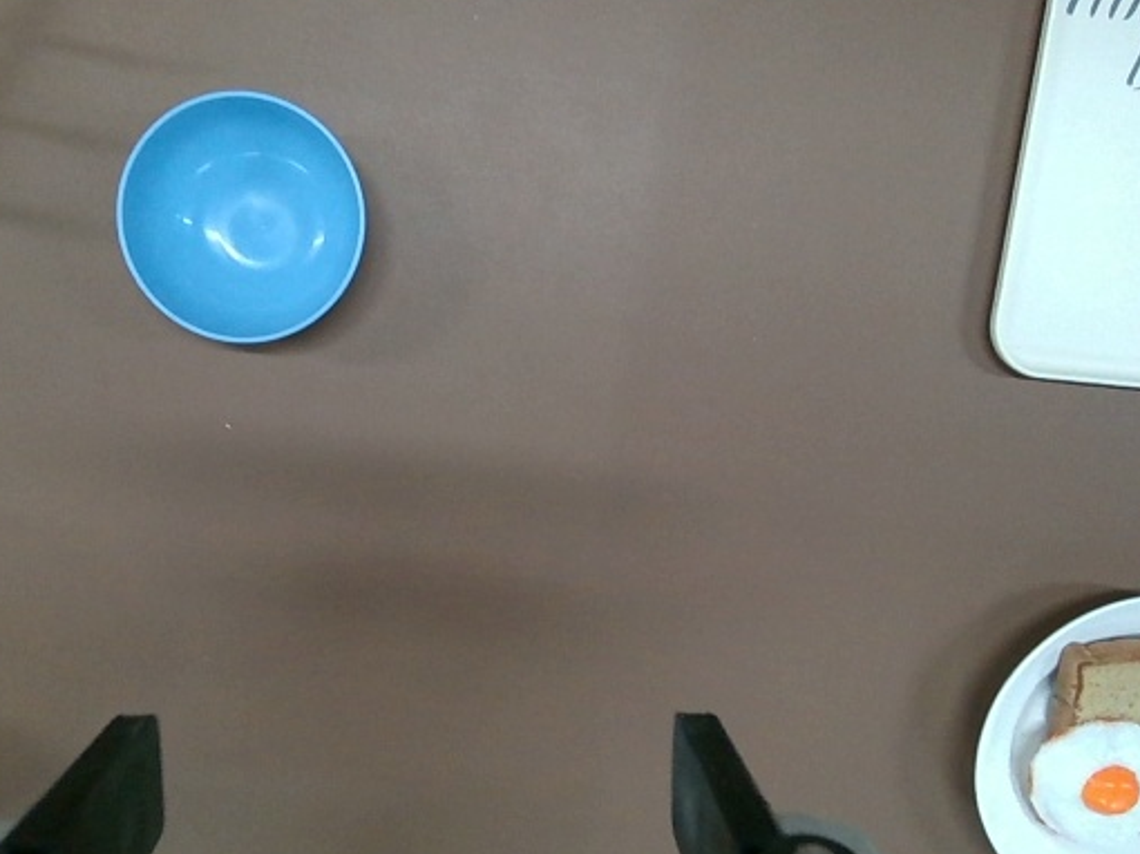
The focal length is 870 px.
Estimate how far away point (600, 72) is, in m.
0.511
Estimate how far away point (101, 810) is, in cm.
12.7
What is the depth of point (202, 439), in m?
0.534
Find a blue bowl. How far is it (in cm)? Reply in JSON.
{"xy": [240, 193], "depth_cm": 50.2}
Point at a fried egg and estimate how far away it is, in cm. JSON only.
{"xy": [1100, 776], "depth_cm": 54.1}
